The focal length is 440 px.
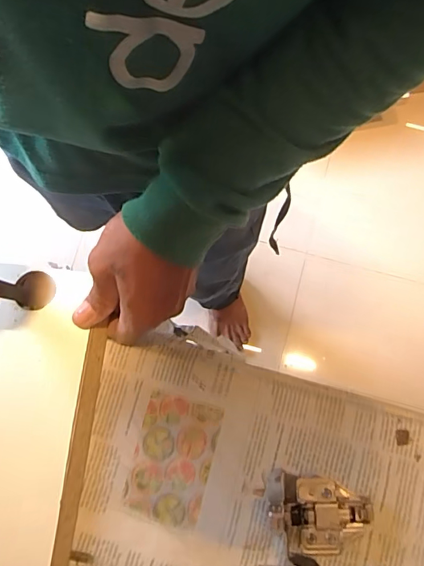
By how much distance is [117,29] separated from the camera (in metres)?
0.238

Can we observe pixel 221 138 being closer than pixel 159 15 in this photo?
No

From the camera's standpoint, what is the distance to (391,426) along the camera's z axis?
14.58 inches

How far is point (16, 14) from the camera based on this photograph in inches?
8.08

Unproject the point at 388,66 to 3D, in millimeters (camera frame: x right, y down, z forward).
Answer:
(100, -123, 253)

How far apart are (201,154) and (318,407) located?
0.228 metres

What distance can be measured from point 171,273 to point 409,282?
1.061 meters

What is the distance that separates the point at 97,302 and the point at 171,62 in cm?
18.7

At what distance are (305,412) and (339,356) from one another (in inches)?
32.42

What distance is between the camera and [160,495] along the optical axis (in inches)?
14.13

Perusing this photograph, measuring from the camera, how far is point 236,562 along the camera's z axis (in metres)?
0.347

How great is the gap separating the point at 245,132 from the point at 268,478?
269mm

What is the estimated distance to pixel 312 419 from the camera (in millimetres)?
372

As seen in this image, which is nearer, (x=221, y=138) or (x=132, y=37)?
(x=132, y=37)

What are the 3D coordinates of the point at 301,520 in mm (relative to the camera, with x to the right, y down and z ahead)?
(68, 181, 340)

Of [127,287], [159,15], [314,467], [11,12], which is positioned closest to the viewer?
[11,12]

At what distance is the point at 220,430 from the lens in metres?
0.369

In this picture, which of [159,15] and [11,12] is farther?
[159,15]

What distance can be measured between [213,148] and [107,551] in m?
0.319

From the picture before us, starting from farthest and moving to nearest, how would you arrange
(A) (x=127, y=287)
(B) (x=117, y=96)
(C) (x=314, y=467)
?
(C) (x=314, y=467), (A) (x=127, y=287), (B) (x=117, y=96)

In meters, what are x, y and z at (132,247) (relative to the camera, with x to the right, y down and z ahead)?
(-0.056, -0.025, 0.314)

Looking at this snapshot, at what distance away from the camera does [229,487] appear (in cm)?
36.0

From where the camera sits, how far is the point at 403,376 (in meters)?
1.149
